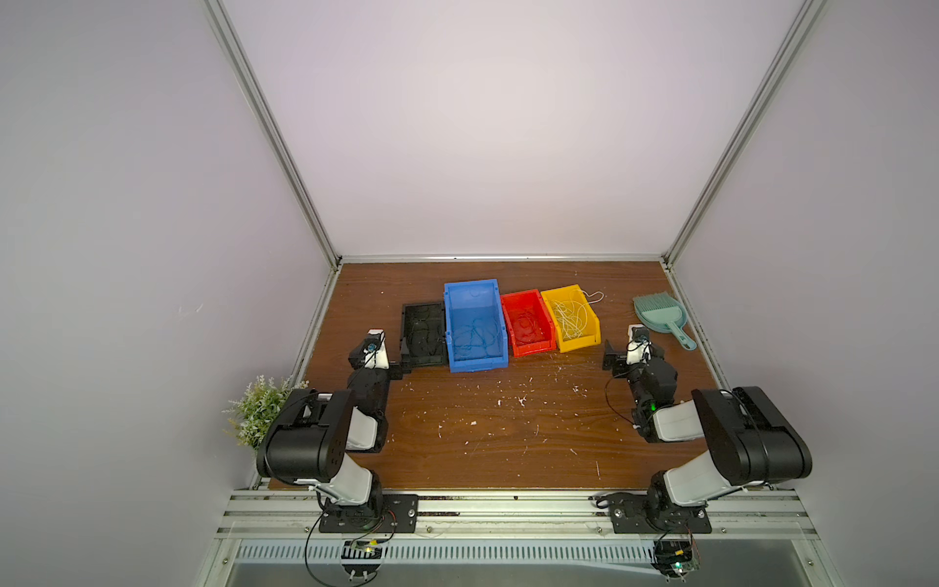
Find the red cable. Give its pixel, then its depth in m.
(526, 328), 1.054 m
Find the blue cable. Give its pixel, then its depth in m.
(481, 337), 1.037 m
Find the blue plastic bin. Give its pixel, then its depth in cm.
(476, 325), 106.5 cm
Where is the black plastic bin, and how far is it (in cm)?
(424, 344), 102.5 cm
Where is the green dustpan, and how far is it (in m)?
(654, 311), 1.076 m
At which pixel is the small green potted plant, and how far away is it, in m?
(251, 413), 0.722 m
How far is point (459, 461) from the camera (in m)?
0.824
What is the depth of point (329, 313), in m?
1.105
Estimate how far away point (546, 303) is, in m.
1.023
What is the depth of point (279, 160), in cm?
95.1
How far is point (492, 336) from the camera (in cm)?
104.1
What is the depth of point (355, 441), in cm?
62.0
